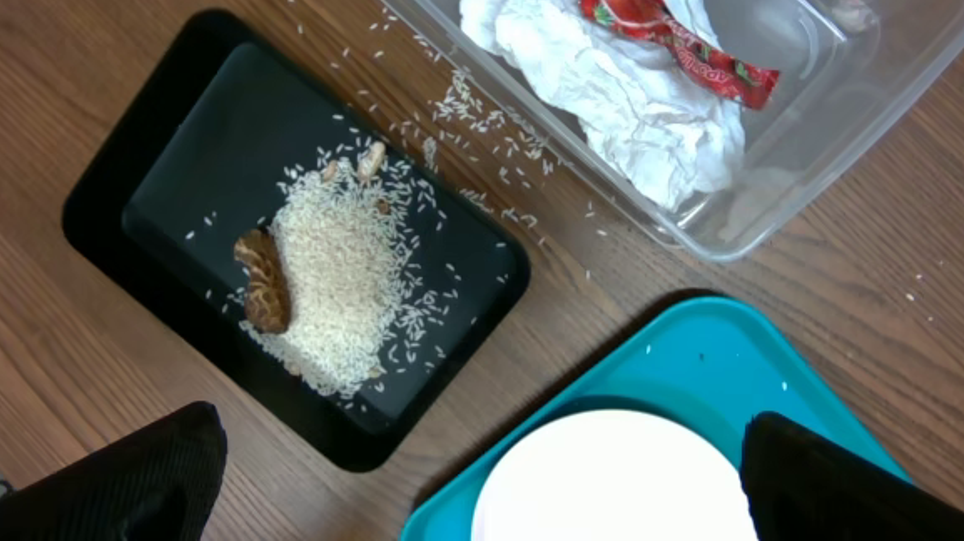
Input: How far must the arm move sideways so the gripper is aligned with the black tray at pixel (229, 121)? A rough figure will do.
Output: Close to 18 cm to the left.
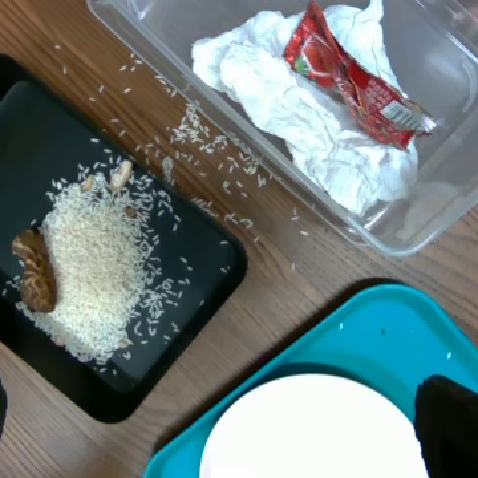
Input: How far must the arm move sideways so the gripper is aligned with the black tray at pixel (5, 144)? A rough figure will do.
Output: Close to 18 cm to the left.
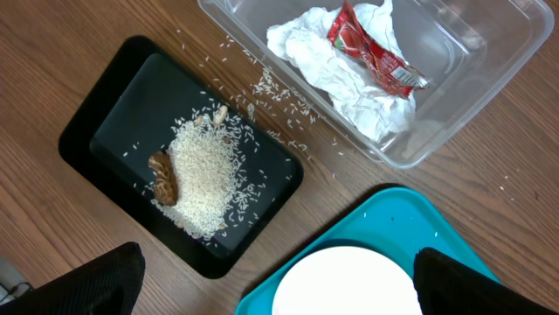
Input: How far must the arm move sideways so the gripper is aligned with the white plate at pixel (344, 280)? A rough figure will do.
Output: Close to 8 cm to the right.
